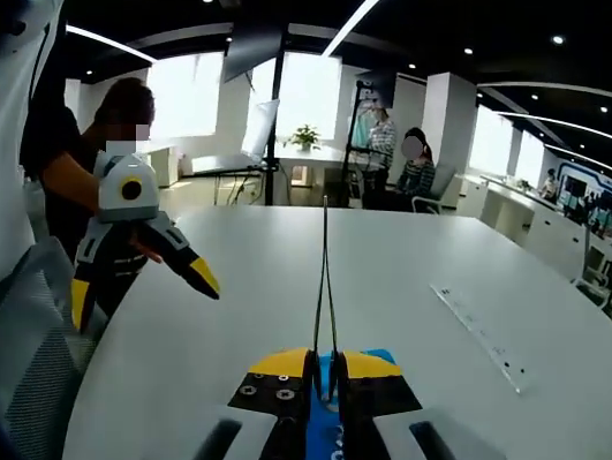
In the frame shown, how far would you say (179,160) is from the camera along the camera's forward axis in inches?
161.56

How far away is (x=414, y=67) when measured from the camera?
3403mm

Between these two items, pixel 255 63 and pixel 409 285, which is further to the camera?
pixel 255 63

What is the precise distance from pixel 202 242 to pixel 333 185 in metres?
2.550

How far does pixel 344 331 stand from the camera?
1.037 ft

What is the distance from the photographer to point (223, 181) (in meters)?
4.165

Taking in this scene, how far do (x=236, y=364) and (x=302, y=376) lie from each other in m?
0.218

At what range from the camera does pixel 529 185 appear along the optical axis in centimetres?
356.6

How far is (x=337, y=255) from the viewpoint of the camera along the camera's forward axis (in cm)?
52.2

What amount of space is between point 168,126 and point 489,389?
507.3 cm

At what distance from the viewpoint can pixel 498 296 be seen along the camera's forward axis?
387mm

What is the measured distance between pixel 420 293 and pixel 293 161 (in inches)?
78.43

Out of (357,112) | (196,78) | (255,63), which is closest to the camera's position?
(255,63)

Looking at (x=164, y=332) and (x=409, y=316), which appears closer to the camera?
(x=164, y=332)

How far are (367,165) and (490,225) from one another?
1.861 metres

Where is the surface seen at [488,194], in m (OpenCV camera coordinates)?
(2.185, -0.467, 2.330)

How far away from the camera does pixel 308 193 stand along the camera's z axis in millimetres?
3625

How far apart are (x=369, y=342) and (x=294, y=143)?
3.167m

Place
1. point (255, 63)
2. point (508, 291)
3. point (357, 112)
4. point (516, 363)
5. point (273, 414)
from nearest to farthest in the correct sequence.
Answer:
point (273, 414) < point (516, 363) < point (508, 291) < point (255, 63) < point (357, 112)

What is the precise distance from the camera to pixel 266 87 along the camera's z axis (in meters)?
3.694

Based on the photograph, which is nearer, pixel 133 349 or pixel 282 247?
pixel 133 349

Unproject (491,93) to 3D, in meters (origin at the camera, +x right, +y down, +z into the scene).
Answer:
(3.501, -2.744, 3.147)

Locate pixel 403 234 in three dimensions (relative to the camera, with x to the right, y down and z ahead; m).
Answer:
(0.280, 0.012, 0.661)
